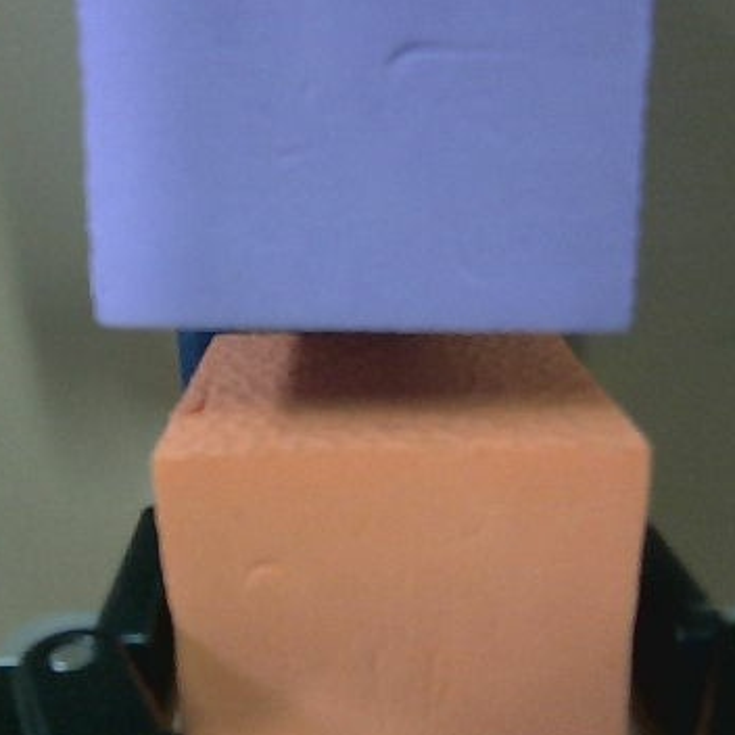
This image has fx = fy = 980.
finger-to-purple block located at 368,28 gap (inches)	3.6
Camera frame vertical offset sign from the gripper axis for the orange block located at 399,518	up
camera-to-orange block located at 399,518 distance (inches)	4.5
